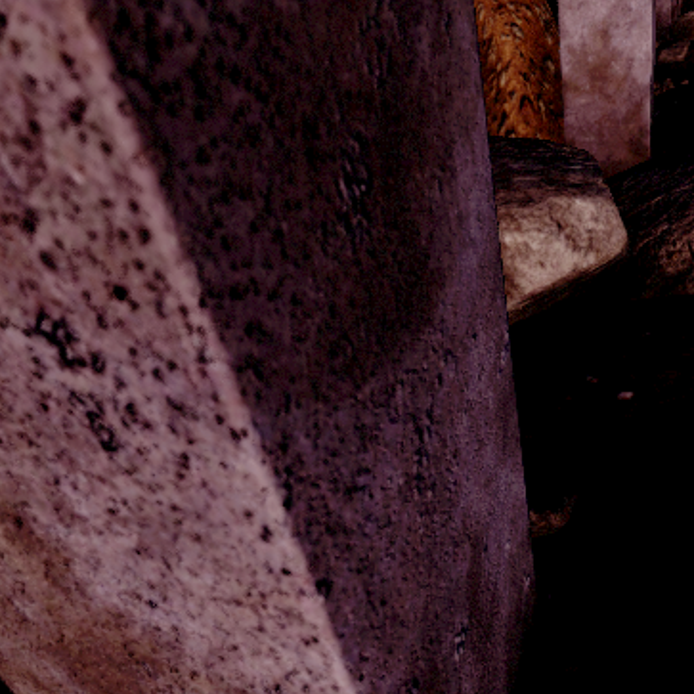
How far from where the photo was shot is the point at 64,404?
426 mm

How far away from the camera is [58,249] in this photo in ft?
1.16

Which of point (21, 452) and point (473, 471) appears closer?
point (21, 452)

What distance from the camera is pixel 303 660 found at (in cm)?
47

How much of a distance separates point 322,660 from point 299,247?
31 cm

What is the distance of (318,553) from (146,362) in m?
0.18

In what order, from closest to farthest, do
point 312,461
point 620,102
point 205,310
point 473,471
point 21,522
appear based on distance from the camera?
point 205,310 < point 312,461 < point 21,522 < point 473,471 < point 620,102

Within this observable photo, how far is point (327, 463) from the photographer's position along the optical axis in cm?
44

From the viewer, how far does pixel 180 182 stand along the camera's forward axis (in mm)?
326

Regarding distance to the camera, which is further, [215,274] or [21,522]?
[21,522]

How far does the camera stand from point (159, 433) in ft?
1.31

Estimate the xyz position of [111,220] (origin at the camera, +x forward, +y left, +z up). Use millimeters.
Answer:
(328, 116, 60)

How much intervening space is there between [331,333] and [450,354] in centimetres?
26

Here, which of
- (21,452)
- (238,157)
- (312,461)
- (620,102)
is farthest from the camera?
(620,102)

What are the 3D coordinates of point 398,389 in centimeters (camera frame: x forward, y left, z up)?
(56, -5, -4)

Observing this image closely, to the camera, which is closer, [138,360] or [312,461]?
[138,360]

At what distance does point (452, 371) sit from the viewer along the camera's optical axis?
691 mm

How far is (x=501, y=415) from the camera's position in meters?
0.89

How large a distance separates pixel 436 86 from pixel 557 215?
1.99 meters

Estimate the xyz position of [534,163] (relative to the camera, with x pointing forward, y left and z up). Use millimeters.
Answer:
(2843, -849, 799)

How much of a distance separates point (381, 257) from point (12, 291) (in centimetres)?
27

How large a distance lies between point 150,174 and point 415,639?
1.63ft

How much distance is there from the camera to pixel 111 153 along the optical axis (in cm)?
31
